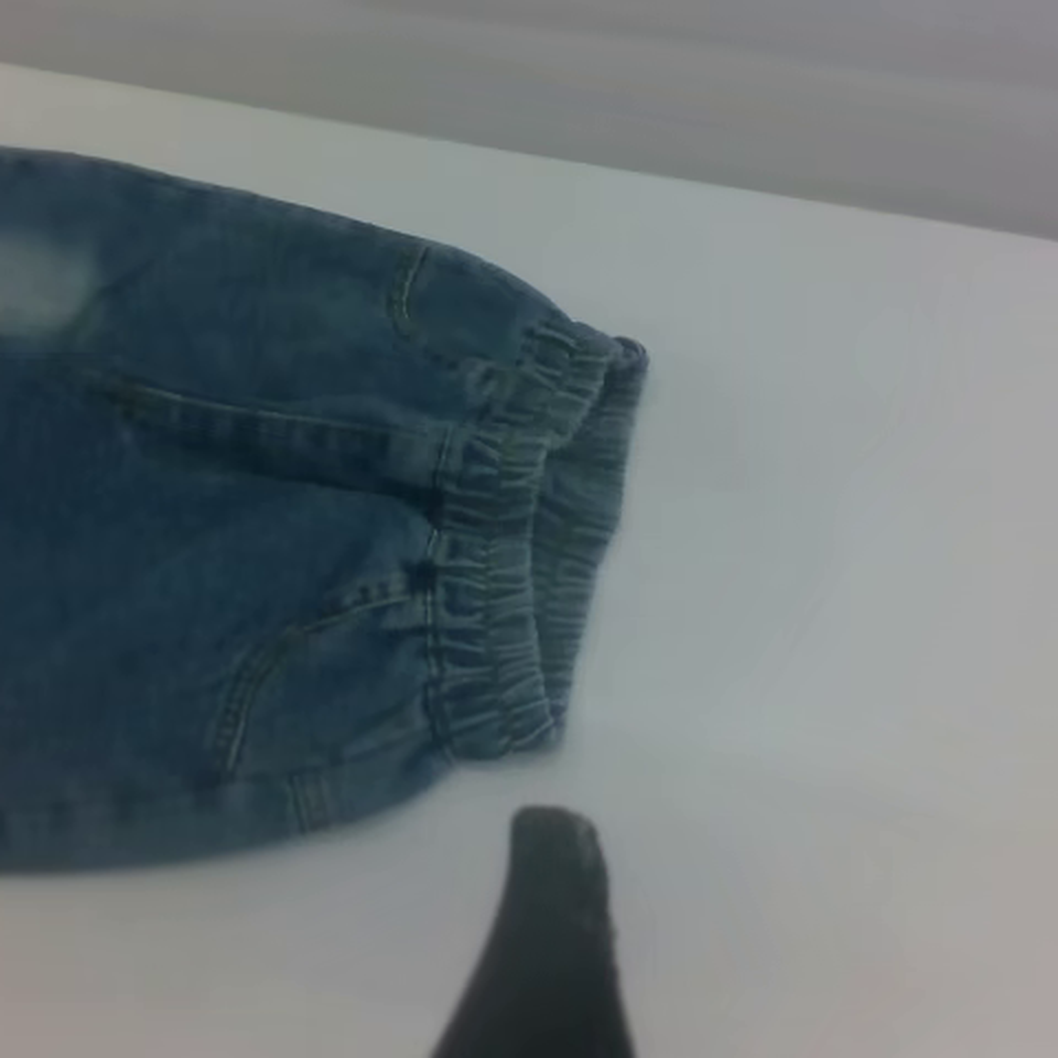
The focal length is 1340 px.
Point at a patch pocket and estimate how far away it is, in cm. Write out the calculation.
Location: (322, 695)
Edge pixels: (221, 714), (426, 652)
Apparent size = √((426 − 221)² + (714 − 652)²) = 214 px
Actual size ≈ 8.0 cm
Distance from the camera = focal length × actual size / apparent size = 1340 × 8.0 / 214 = 50.1 cm
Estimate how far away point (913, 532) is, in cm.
56.8
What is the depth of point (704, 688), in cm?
51.4
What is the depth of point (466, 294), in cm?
64.7
